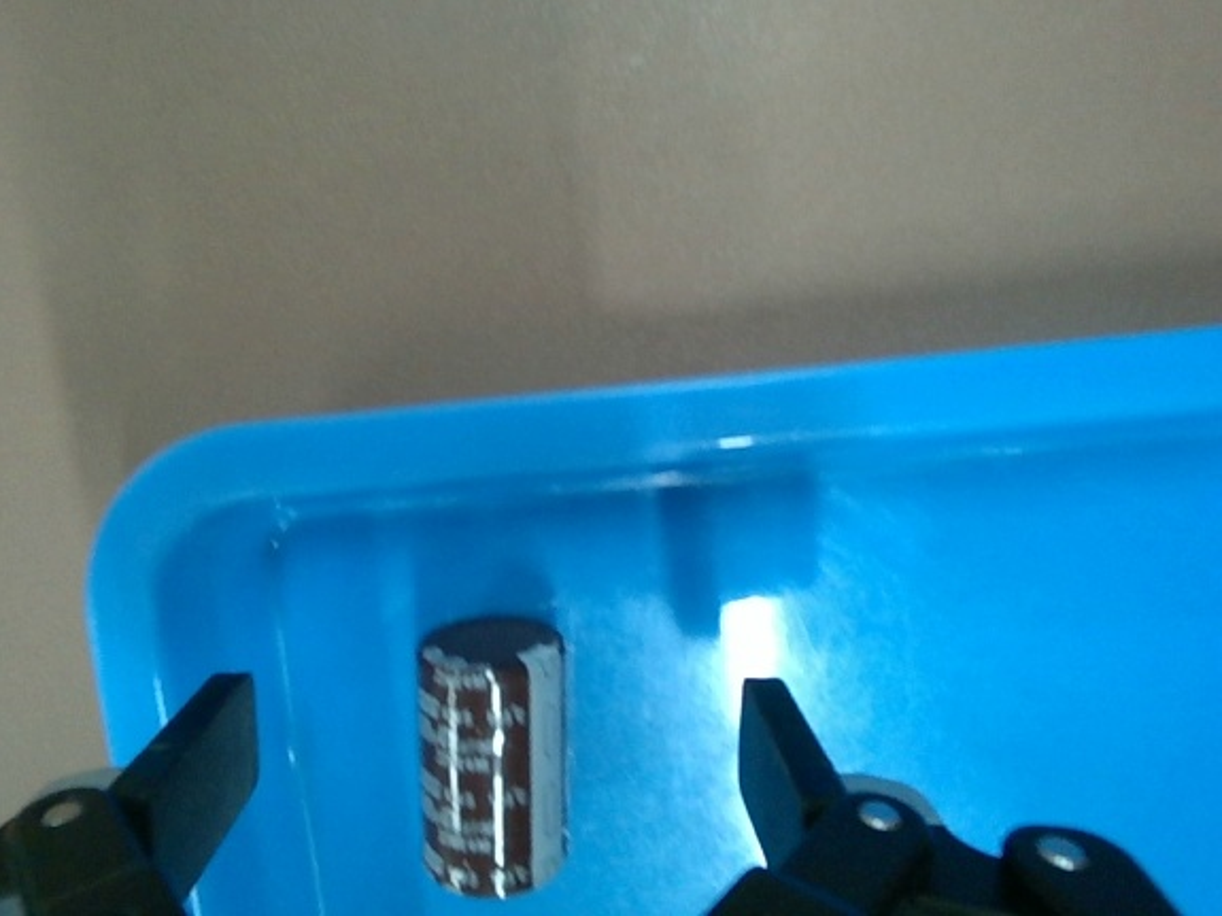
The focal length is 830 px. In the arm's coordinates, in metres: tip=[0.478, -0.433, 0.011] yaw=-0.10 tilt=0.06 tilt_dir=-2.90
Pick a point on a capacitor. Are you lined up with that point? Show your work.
Capacitor: pixel (494, 757)
Spot straight below the gripper: (497, 726)
Gap right in the picture ~ 0.001 m
Gap up in the picture ~ -0.001 m
Picture right, in the arm's axes = (cos(yaw), sin(yaw)) = (cos(-0.10), sin(-0.10)) = (0.995, -0.100)
Picture up, in the arm's axes = (-sin(yaw), cos(yaw)) = (0.100, 0.995)
Move = gap right * picture right + gap up * picture up = 0.001 * (0.995, -0.100) + (-0.001) * (0.100, 0.995) = (0.001, -0.001) m
New position = tip + move = (0.478, -0.433) + (0.001, -0.001) = (0.479, -0.434) m
Length of the move = sqrt(0.001**2 + (-0.001)**2) = 0.001 m
Lined up (within 0.02 m)? 0.001 < 0.02, so yes
